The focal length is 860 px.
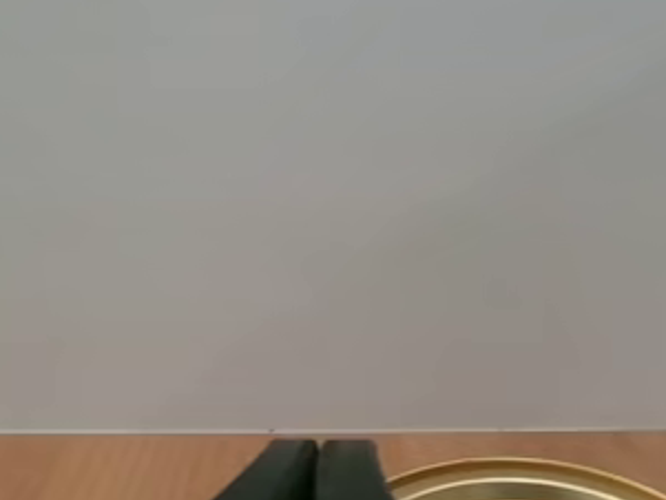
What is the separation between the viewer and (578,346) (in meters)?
0.498

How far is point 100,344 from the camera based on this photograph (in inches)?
19.33

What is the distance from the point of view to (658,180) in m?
0.463

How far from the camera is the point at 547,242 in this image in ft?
1.558

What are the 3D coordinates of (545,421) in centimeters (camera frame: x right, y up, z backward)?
(13.0, -10.5, -51.5)

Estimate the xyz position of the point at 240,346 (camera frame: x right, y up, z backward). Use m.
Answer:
(-0.051, -0.055, -0.494)

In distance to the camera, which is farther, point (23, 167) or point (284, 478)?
point (23, 167)

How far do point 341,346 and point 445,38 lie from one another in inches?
7.12

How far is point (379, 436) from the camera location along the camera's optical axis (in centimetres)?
50.9

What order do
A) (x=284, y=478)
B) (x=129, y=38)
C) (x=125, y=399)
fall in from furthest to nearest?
(x=125, y=399) → (x=129, y=38) → (x=284, y=478)

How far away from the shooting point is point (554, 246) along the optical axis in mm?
476

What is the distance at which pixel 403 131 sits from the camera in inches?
17.77

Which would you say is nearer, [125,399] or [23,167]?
[23,167]

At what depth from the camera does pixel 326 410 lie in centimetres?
51.0

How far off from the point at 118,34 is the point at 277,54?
77 mm

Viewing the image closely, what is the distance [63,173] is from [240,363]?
141 millimetres

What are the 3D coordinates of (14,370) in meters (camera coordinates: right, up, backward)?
(-0.176, -0.067, -0.496)

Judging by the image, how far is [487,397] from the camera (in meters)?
0.508

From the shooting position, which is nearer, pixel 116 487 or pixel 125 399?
pixel 116 487

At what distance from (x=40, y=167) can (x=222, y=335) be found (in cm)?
13.0

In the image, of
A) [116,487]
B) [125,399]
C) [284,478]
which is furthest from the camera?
[125,399]

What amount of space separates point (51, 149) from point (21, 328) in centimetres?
10.4
